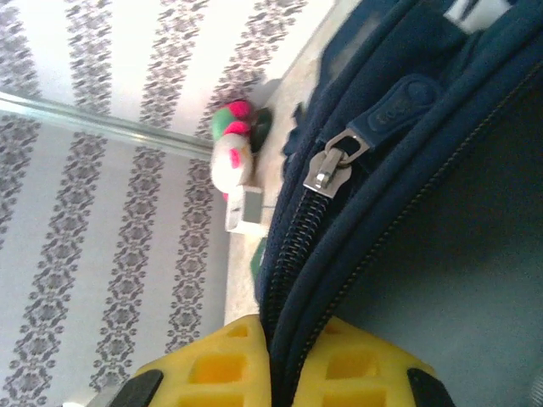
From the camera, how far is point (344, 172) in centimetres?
7.8

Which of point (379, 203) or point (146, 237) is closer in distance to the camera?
point (379, 203)

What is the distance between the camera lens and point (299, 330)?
71mm

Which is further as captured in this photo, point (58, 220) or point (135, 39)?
point (58, 220)

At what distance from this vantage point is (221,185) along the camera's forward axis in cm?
66.9

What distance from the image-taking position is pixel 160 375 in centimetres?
6.1

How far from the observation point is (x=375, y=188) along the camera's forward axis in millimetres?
66

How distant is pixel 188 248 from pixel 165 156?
0.791ft

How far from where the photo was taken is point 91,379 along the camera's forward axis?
24.94 inches

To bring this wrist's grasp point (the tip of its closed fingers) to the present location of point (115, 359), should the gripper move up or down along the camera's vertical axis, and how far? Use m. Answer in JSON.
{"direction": "down", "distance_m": 0.268}

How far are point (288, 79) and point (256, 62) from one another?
66mm

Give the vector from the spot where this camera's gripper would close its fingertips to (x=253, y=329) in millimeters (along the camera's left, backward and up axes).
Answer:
(5, 13, 6)

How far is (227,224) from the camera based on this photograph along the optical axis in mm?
667

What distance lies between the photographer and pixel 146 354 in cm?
68.5

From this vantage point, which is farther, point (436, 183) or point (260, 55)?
point (260, 55)

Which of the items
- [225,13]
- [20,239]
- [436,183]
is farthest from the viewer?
[20,239]

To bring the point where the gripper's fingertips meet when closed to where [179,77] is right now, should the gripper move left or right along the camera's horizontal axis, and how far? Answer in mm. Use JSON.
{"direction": "left", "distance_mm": 183}

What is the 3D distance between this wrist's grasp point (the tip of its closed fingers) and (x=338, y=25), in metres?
0.49

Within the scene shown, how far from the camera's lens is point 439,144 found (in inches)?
2.57

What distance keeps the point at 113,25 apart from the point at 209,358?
2.086 feet

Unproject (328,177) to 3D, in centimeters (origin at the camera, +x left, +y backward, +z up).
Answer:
(-1.3, -7.7, 0.7)

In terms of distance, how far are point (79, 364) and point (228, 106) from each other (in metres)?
0.59

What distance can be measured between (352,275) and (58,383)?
0.75m

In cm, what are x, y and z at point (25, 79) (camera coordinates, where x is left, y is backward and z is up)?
(49.8, -66.9, 25.9)

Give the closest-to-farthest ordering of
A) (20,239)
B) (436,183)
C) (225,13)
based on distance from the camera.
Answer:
1. (436,183)
2. (225,13)
3. (20,239)

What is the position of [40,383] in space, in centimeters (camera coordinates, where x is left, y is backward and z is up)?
(42.0, -59.9, -32.0)

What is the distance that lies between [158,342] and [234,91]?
54.9cm
